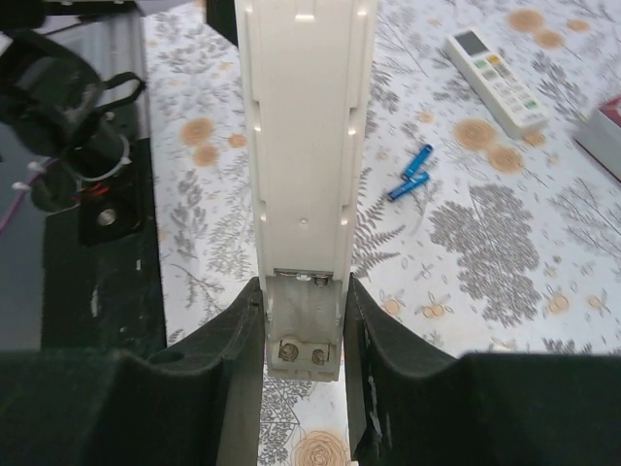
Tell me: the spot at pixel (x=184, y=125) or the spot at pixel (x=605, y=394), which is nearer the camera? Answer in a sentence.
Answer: Comparing the spot at pixel (x=184, y=125) with the spot at pixel (x=605, y=394), the nearer to the camera is the spot at pixel (x=605, y=394).
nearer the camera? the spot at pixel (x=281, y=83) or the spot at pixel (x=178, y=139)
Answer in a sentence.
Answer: Between the spot at pixel (x=281, y=83) and the spot at pixel (x=178, y=139), the lens is nearest to the spot at pixel (x=281, y=83).
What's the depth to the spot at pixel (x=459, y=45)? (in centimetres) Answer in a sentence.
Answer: The distance between the lens and the spot at pixel (x=459, y=45) is 41.2 cm.
